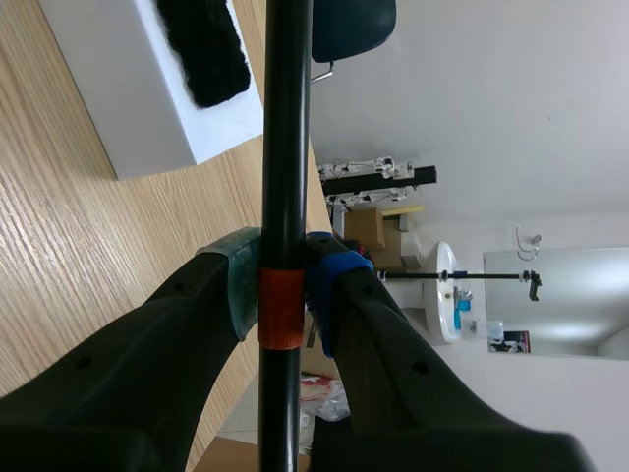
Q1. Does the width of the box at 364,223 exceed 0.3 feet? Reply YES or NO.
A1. YES

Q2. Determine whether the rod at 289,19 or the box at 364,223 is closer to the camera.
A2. the rod

